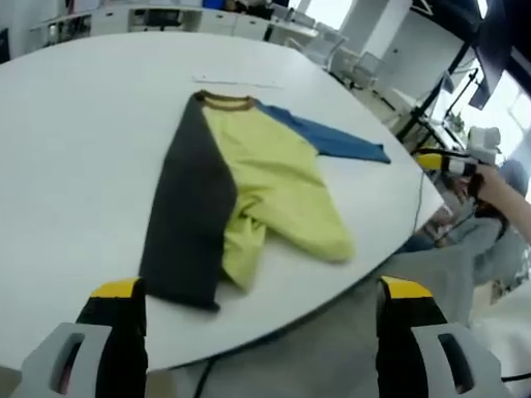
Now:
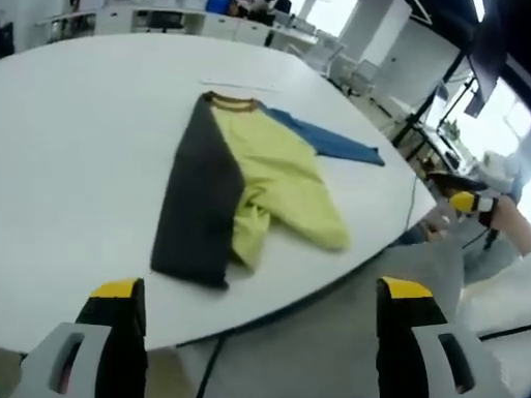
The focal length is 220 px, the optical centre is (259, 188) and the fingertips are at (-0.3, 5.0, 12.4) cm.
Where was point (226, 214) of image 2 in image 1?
[217, 227]
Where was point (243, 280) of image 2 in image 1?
[237, 300]
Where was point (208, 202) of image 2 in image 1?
[198, 213]
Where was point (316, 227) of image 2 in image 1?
[317, 239]
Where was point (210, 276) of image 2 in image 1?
[198, 299]
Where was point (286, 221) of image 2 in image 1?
[283, 234]
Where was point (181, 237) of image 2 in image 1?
[168, 255]
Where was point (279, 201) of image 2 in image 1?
[277, 211]
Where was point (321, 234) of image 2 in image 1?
[322, 246]
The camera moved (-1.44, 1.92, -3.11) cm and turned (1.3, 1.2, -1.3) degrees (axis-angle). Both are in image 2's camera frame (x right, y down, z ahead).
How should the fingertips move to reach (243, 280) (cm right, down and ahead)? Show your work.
In image 1: (237, 300)
Lens distortion: too large to triangulate
Depth ≈ 25.9 cm
Right of the camera ≈ -2.0 cm
Down from the camera ≈ 11.6 cm
From the fingertips = (right, down, depth) − fingertips = (-2.0, 11.6, 25.9) − (-0.3, 5.0, 12.4) = (-1.7, 6.6, 13.5) cm
If I closed now, would that point be between the fingertips? no
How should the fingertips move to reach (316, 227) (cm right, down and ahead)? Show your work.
In image 1: (317, 239)
Lens distortion: small
With the camera's turn undone = (317, 239) rotated by (-1.3, -1.2, 1.3) degrees = (311, 245)
Shift in y = 245 − 227 = 18 px
Pixels from centre = 245 − 188 = 57 px
Depth = (focal length × move down − pixels from centre × move ahead) / shift = (220 × 1.92 − 57 × (-3.11)) / 18 = (422.4 − (-177.27)) / 18 = 599.67 / 18 = 33.3 cm
Right of the camera ≈ 8.9 cm
Down from the camera ≈ 6.2 cm
From the fingertips = (right, down, depth) − fingertips = (8.9, 6.2, 33.3) − (-0.3, 5.0, 12.4) = (9.2, 1.2, 20.9) cm
If I closed now, would that point be between the fingertips? no
